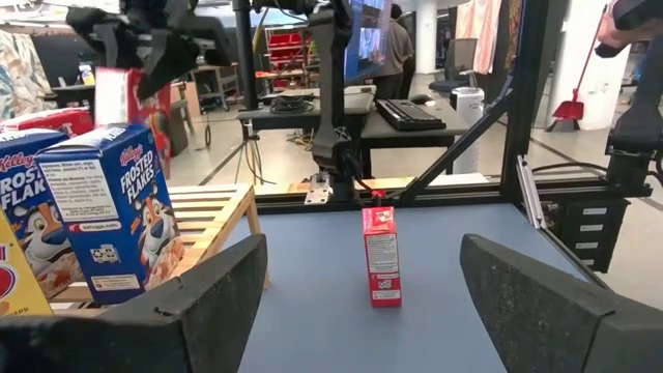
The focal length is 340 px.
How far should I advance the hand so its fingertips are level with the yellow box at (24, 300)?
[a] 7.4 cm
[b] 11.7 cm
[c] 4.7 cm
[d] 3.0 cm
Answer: [c]
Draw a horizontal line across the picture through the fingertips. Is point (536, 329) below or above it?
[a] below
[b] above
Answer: [a]
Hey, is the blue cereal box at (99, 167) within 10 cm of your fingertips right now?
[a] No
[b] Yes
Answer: [a]
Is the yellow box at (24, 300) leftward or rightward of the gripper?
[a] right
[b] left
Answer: [b]
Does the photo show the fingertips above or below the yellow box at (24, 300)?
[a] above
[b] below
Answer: [a]
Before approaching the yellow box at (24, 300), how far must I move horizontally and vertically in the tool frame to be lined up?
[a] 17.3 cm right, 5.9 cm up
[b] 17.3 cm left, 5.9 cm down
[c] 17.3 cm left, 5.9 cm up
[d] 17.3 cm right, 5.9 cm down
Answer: [b]
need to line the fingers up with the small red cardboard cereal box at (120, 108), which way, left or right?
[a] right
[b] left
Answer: [b]
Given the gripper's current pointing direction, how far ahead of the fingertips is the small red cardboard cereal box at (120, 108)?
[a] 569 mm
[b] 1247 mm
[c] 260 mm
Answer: [c]
